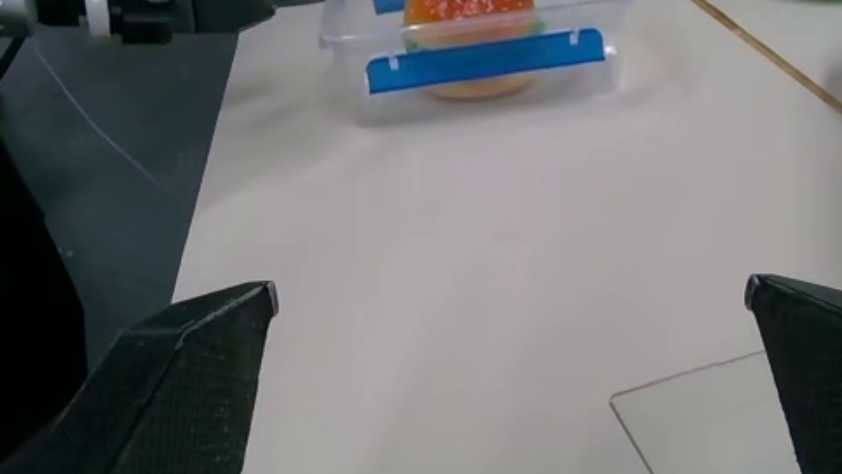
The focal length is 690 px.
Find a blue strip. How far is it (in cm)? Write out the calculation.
Pixel: (551, 51)
Endpoints: (366, 77), (601, 43)
Size in the image = sqrt((601 - 366)^2 + (77 - 43)^2) = 237 px
Physical size: about 14.7 cm
Distance = focal length * physical size / size in the image = 690 * 14.7 / 237 = 42.8 cm
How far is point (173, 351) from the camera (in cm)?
7.1
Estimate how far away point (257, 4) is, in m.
0.427
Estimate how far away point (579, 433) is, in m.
0.256
